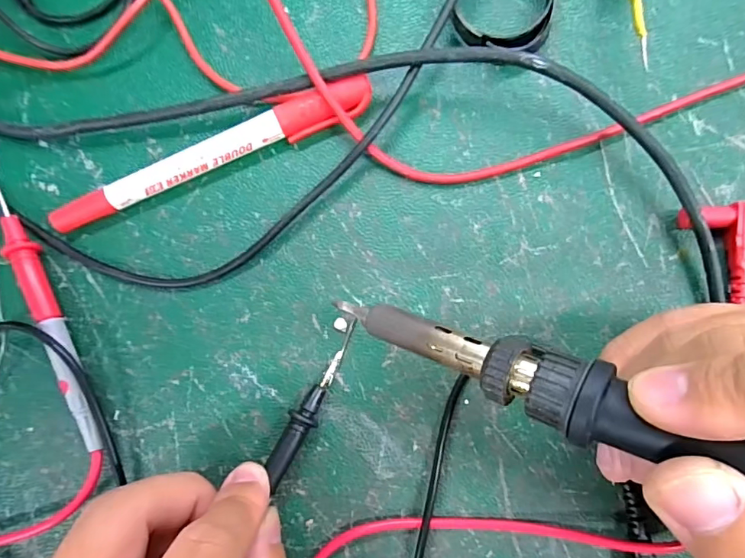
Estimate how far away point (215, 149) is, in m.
0.190
